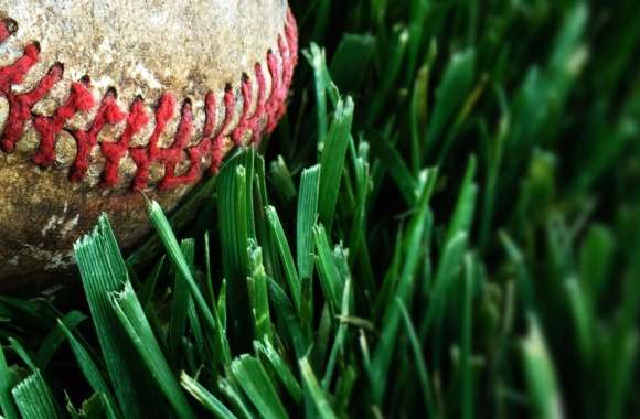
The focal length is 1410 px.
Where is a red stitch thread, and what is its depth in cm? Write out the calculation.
Position in the image: (93, 132)
Opposite edges: (71, 179), (115, 93)
Apparent size = sqrt((115 - 71)^2 + (179 - 93)^2) = 97 px
Real size ≈ 1.1 cm
Distance from the camera = focal length * real size / apparent size = 1410 * 1.1 / 97 = 16.0 cm
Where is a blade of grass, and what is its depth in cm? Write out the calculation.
Position in the image: (184, 270)
Opposite edges: (150, 203), (227, 362)
Apparent size = sqrt((227 - 150)^2 + (362 - 203)^2) = 177 px
Real size ≈ 2.1 cm
Distance from the camera = focal length * real size / apparent size = 1410 * 2.1 / 177 = 16.7 cm
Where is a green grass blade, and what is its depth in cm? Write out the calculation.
Position in the image: (402, 293)
Opposite edges: (373, 399), (433, 176)
Apparent size = sqrt((433 - 373)^2 + (399 - 176)^2) = 231 px
Real size ≈ 3.0 cm
Distance from the camera = focal length * real size / apparent size = 1410 * 3.0 / 231 = 18.3 cm
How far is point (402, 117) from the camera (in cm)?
23.0
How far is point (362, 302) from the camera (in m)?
0.191
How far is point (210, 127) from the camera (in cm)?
17.5
